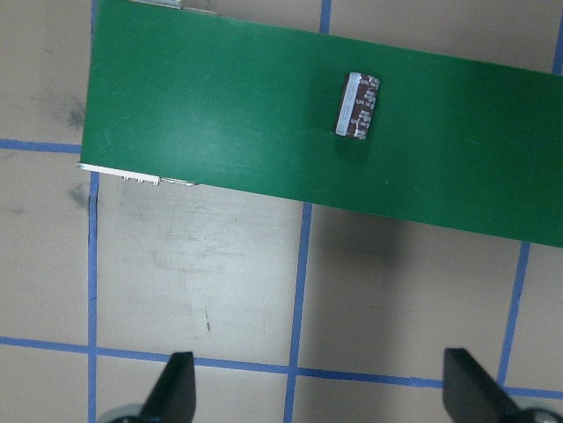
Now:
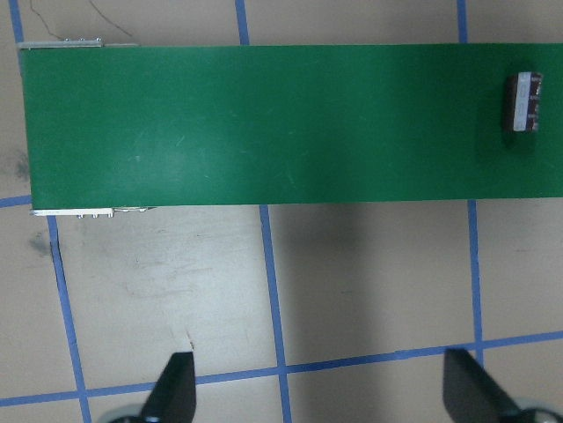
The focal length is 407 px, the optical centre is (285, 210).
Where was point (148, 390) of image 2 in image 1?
[156, 363]
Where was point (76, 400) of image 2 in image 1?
[85, 355]
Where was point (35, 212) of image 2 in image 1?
[81, 166]
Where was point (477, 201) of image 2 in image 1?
[531, 244]
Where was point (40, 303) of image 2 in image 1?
[69, 254]
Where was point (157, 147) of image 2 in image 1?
[215, 124]
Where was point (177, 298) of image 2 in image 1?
[202, 277]
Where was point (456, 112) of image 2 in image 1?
[537, 147]
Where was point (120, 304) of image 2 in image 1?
[146, 271]
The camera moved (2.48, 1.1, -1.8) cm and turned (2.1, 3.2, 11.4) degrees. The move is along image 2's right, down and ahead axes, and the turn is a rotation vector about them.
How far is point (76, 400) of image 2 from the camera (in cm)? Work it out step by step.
Same point in image 1: (85, 355)
Lens distortion: small
With the camera's turn undone = (85, 355) rotated by (-2.1, -3.2, -11.4) degrees = (89, 417)
Shift in y = 417 − 400 = 17 px
Pixels from centre = 417 − 210 = 207 px
Depth = (focal length × move down − pixels from centre × move ahead) ÷ shift = (407 × 1.1 − 207 × (-1.8)) ÷ 17 = (447.7 − (-372.6)) ÷ 17 = 820.3 ÷ 17 = 48.3 cm
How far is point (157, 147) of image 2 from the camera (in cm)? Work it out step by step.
Same point in image 1: (215, 124)
Lens distortion: small
With the camera's turn undone = (215, 124) rotated by (-2.1, -3.2, -11.4) degrees = (178, 156)
Shift in x = 178 − 157 = 21 px
Pixels from centre = 178 − 285 = -107 px
Depth = (focal length × move right − pixels from centre × move ahead) ÷ shift = (407 × 2.48 − (-107) × (-1.8)) ÷ 21 = (1009.36 − 192.6) ÷ 21 = 816.76 ÷ 21 = 38.9 cm
